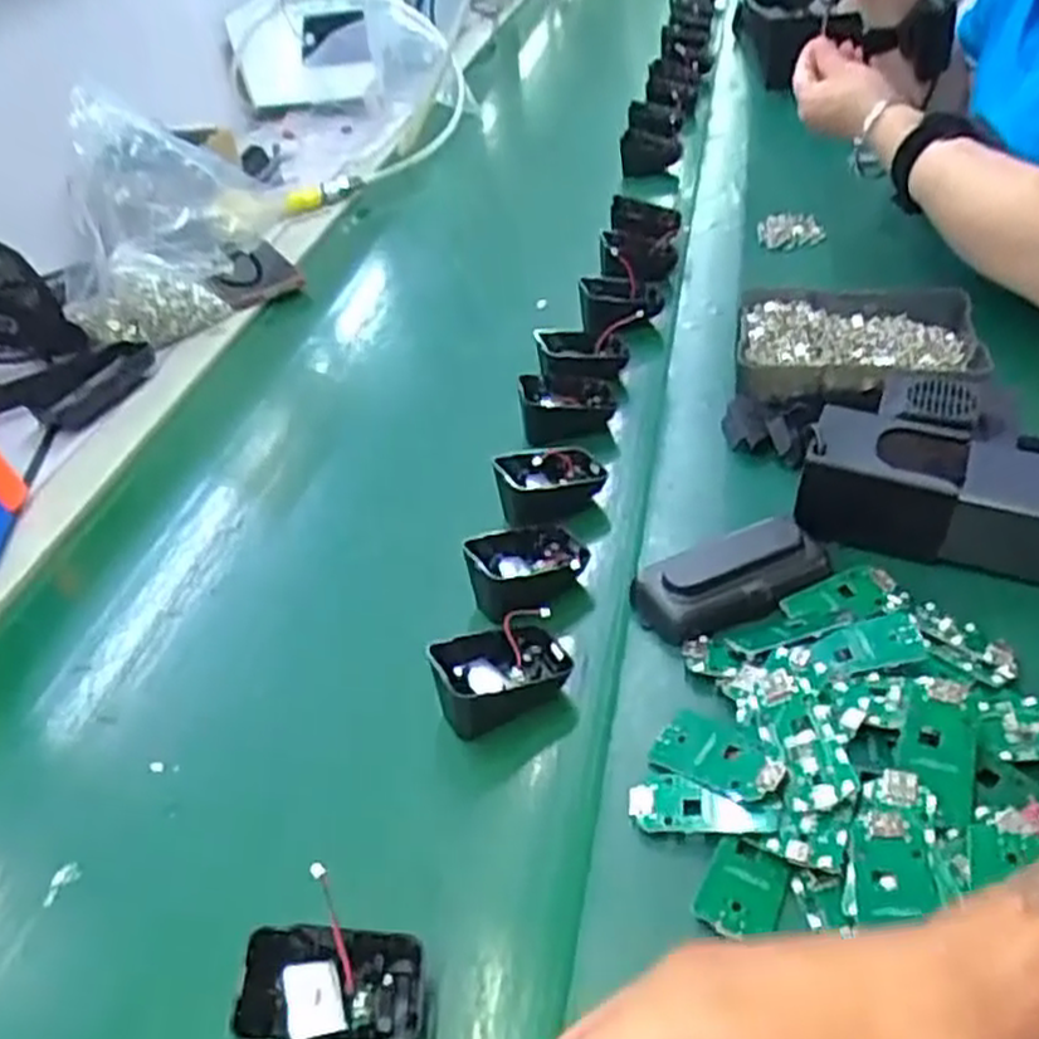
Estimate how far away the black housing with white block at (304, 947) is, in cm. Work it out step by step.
Edge pixels: (235, 998), (429, 998)
Real size ≈ 7.6 cm
Size in pixels = 429 - 235 = 194 px
Focal length ≈ 910 px
Depth = focal length * real size / size in pixels = 910 * 7.6 / 194 = 35.6 cm
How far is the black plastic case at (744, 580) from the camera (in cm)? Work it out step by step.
Edge pixels: (637, 612), (824, 547)
Real size ≈ 10.9 cm
Size in pixels = sqrt((824 - 637)^2 + (612 - 547)^2) = 198 px
Depth = focal length * real size / size in pixels = 910 * 10.9 / 198 = 50.1 cm
